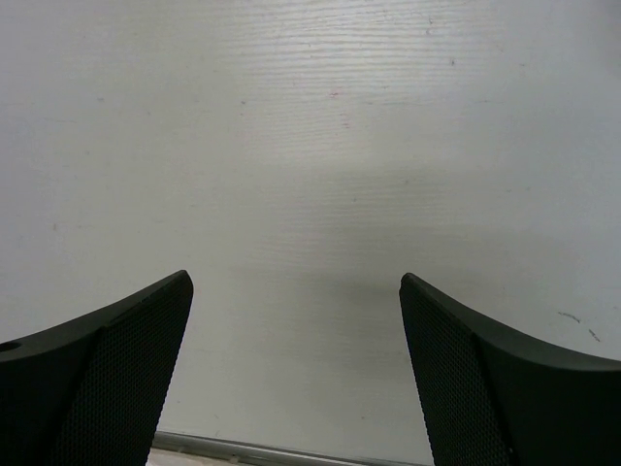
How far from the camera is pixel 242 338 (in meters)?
0.319

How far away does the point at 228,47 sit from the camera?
26.1cm

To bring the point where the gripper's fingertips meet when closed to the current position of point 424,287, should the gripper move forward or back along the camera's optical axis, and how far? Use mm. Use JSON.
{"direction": "back", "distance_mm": 21}

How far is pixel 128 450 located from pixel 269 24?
252mm

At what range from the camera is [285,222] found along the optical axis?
0.286 m

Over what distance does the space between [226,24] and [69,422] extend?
0.259 metres

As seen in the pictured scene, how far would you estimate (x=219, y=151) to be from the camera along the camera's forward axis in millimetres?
282

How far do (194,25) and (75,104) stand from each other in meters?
0.117

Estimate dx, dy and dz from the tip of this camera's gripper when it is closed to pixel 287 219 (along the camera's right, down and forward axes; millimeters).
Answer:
(-11, -31, 136)

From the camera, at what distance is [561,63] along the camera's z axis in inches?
8.89

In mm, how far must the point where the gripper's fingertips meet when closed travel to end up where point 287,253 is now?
143

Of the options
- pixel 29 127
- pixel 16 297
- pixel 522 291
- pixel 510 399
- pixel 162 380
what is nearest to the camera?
pixel 510 399

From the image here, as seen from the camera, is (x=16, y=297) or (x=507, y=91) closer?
(x=507, y=91)

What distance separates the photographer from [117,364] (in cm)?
9.4

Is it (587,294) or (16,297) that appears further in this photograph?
(16,297)

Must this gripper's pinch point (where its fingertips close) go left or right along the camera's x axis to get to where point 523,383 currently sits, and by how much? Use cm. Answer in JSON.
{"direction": "right", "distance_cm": 4.3}

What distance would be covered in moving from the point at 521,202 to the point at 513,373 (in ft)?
0.704

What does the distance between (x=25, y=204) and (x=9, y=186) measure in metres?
0.020

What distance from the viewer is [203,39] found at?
26.4 centimetres

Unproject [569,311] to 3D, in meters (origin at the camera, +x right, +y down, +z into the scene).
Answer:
(0.180, 0.050, 0.261)

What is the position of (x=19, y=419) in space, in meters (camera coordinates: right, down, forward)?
(-0.049, 0.030, 0.063)

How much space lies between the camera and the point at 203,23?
0.261 meters

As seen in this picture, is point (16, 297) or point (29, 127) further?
point (16, 297)

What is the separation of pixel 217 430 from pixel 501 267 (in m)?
0.284

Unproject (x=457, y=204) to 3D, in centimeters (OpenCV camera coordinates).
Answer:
(10.0, -2.4, 25.8)

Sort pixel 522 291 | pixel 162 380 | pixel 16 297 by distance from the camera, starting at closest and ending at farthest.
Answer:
pixel 162 380 → pixel 522 291 → pixel 16 297

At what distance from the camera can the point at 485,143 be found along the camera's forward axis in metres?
0.245
